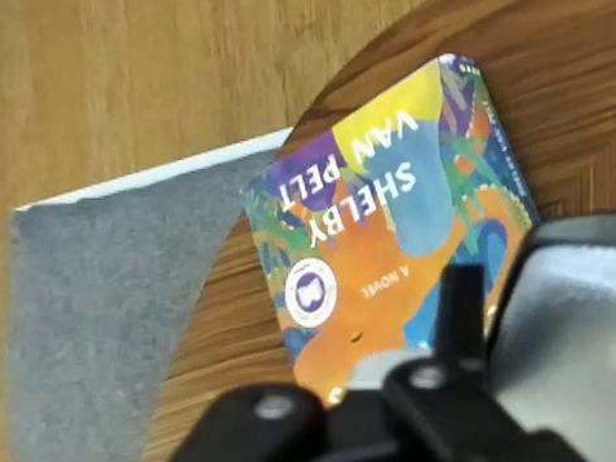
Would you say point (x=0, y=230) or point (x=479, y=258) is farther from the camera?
point (x=0, y=230)
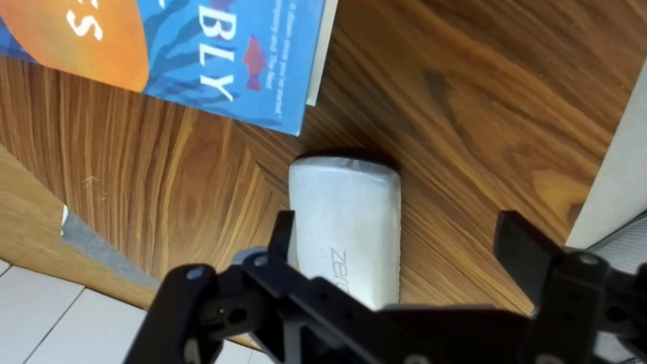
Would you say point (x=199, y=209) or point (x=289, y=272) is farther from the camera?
point (x=199, y=209)
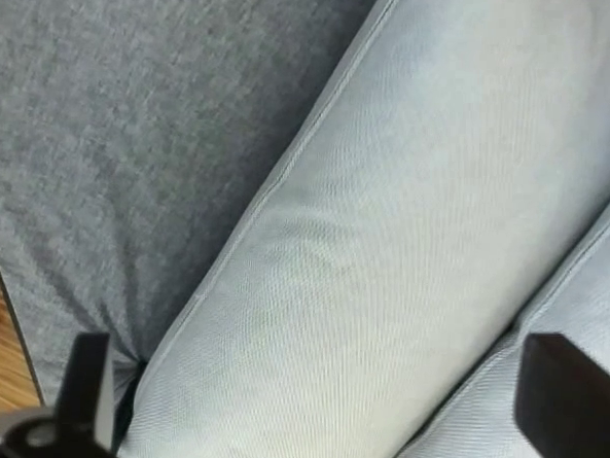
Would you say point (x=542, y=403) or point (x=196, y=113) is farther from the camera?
point (x=196, y=113)
